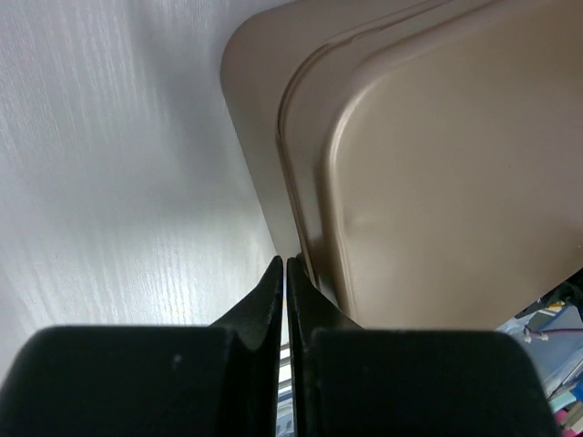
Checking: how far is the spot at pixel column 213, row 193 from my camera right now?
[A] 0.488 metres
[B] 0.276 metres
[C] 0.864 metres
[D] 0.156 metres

[D] 0.156 metres

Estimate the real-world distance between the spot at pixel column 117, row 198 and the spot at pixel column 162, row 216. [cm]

2.0 centimetres

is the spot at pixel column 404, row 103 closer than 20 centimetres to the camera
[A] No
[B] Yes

[B] Yes

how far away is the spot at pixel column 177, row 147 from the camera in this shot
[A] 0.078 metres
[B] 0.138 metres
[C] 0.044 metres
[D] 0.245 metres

[B] 0.138 metres

